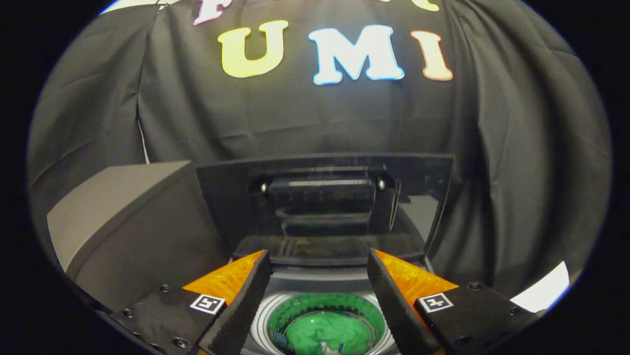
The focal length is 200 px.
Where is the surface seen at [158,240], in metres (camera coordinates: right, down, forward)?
(-0.213, 0.097, 0.198)

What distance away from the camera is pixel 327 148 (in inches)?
33.07

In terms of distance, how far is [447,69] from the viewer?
24.47 inches

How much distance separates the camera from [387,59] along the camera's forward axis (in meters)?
0.649

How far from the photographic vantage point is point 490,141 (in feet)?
1.808

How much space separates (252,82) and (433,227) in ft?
2.900

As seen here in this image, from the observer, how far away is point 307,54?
27.39 inches

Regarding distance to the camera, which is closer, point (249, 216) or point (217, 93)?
point (249, 216)

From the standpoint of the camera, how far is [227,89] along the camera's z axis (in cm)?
76.6

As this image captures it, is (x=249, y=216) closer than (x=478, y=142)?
Yes

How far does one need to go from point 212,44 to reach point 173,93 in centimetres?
33.0

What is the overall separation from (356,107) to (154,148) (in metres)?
0.999

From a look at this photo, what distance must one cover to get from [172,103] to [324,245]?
0.981 m

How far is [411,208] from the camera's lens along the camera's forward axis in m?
0.262

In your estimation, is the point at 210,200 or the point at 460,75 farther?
the point at 460,75

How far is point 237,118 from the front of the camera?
32.22 inches

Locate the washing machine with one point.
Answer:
[268, 322]

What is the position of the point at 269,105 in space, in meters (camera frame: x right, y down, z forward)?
(-0.198, -0.352, 0.796)
